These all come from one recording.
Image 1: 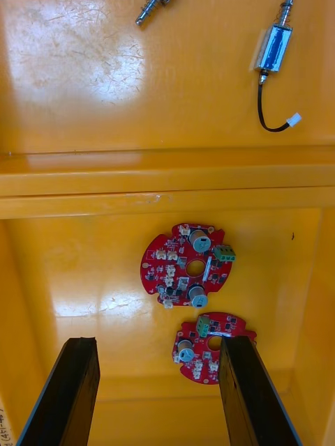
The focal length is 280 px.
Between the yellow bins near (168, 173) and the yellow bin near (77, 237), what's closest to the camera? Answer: the yellow bins
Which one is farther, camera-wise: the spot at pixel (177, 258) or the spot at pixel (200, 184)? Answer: The spot at pixel (177, 258) sits farther back.
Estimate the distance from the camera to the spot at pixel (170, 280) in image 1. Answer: Its depth is about 26.5 cm.
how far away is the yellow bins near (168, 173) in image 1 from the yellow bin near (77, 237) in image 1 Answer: It's about 12.8 cm.
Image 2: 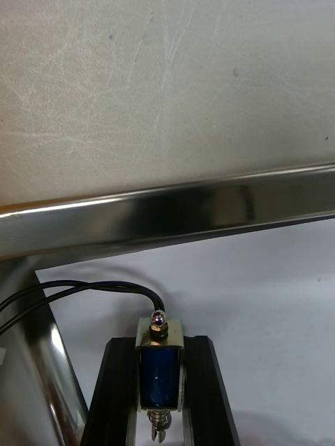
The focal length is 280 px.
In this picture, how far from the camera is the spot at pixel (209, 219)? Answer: Its depth is about 6.9 cm.
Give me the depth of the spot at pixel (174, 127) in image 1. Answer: Its depth is about 23.1 cm.
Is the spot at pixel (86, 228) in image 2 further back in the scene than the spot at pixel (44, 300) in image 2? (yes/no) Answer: No.
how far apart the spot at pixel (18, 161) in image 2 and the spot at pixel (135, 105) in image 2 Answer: It comes to 4.1 cm.
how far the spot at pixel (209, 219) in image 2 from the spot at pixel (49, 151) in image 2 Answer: Straight line: 5.5 cm.
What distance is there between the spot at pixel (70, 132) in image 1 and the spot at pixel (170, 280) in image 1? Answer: About 16.2 cm.
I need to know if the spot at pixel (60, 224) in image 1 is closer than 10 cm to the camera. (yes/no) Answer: No.
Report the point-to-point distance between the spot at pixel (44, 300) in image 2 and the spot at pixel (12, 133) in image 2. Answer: I'd say 5.7 cm.
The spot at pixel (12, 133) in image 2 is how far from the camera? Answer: 8.4 cm or so.
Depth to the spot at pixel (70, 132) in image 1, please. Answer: The spot at pixel (70, 132) in image 1 sits about 23.1 cm away.
